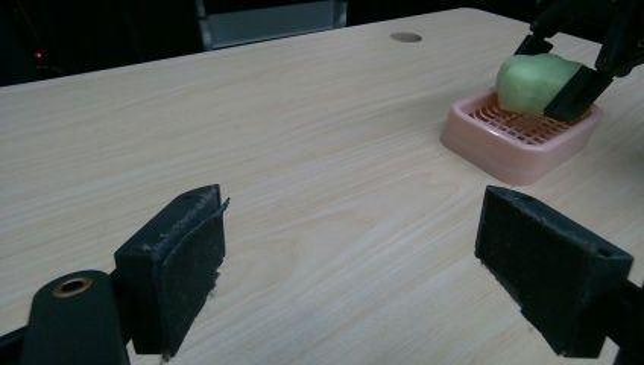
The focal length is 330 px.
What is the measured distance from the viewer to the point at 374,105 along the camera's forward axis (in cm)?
34.5

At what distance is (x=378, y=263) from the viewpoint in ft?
0.66

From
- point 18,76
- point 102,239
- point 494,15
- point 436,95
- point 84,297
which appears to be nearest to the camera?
point 84,297

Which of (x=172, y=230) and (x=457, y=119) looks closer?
(x=172, y=230)

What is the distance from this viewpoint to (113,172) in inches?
10.08

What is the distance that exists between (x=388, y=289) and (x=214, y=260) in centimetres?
12.8

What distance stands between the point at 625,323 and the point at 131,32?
4.453 feet

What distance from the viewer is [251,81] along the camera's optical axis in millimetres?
377

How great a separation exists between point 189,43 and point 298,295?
1393mm

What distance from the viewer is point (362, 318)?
176 mm

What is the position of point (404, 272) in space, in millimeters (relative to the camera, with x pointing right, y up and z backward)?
(49, -54, -197)

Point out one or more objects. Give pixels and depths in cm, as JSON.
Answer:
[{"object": "dish", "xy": [515, 152], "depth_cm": 24.4}, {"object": "soap", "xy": [532, 81], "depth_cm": 25.1}]

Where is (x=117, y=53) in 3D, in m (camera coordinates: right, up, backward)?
(-0.704, 0.443, -1.125)

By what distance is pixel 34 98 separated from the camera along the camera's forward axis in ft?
1.10

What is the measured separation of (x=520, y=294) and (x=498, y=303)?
123 mm

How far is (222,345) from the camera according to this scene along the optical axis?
6.44 inches

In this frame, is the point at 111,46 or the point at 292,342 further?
the point at 111,46

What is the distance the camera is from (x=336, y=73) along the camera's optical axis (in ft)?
1.31
